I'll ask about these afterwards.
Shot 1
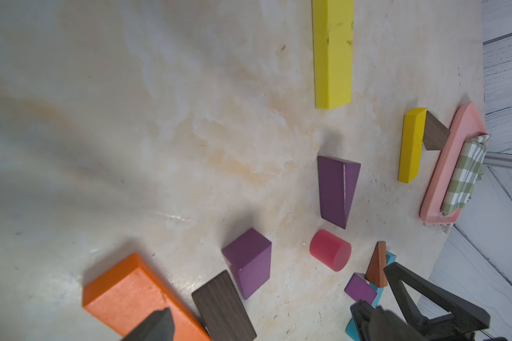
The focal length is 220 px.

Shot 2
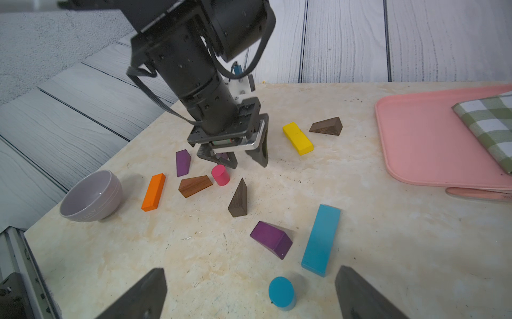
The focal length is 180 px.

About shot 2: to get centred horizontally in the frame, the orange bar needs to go right.
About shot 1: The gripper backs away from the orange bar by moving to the right.
